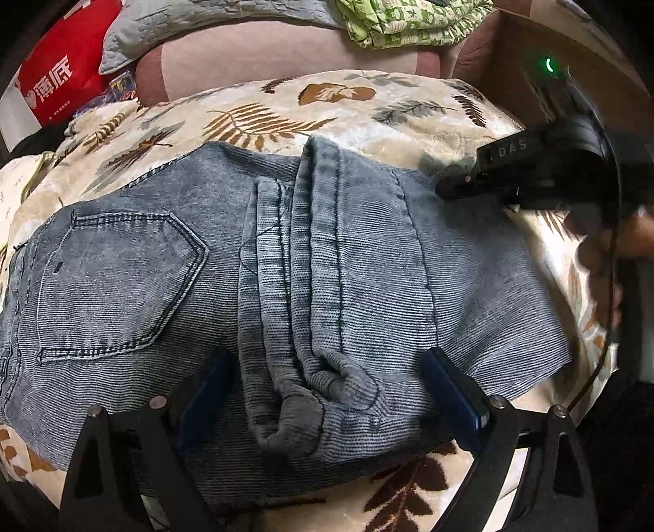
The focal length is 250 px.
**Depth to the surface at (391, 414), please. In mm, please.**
I'd estimate 86 mm.

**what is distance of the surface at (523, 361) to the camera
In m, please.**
Around 0.091 m.

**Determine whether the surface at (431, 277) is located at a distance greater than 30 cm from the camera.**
no

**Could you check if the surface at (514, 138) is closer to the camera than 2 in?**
no

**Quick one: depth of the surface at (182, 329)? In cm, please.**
That's 10.7 cm.

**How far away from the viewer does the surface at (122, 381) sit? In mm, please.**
I'd say 85 mm.

